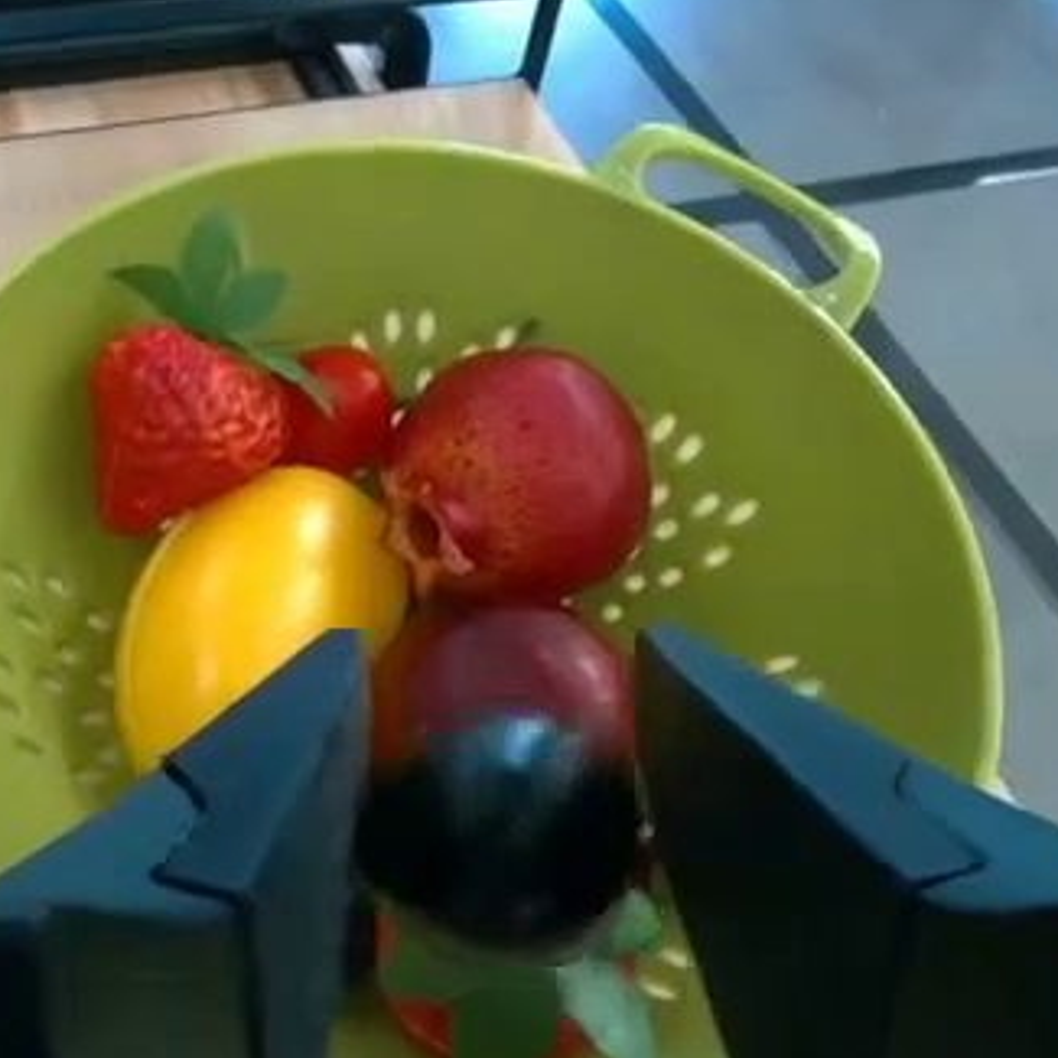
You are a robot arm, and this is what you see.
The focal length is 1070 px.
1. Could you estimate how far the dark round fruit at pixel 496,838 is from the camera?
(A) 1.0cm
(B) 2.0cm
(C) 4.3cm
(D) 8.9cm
D
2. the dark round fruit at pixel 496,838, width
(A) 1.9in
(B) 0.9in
B
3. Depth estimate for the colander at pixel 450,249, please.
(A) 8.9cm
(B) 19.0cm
B
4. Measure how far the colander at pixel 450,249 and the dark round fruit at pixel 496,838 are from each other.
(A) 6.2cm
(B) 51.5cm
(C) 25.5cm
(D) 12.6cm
D
